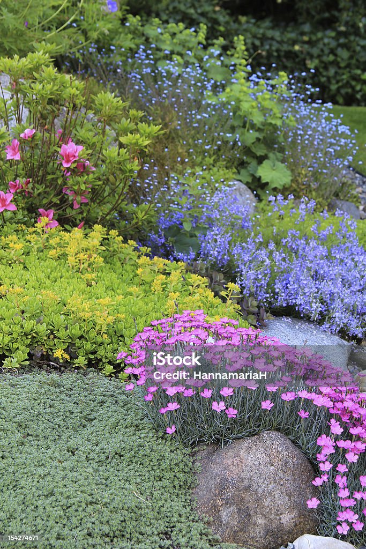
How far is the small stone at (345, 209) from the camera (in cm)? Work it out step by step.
Opposite edges: (330, 201), (361, 214)
True size ≈ 39.8 cm
Apparent size = √((361 - 330)² + (214 - 201)²) = 34 px
Focal length ≈ 580 px
Depth = focal length · true size / apparent size = 580 · 39.8 / 34 = 678.9 cm
